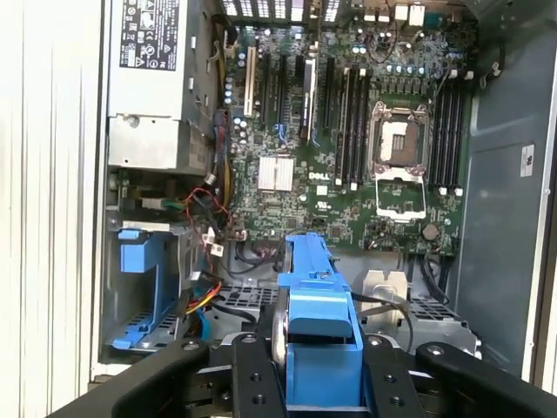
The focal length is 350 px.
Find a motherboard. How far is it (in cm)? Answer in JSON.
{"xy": [349, 117], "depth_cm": 44.8}
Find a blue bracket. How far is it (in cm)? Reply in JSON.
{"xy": [322, 311], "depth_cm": 10.6}
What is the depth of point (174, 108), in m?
0.31
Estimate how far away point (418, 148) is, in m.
0.45
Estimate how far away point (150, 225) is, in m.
0.32
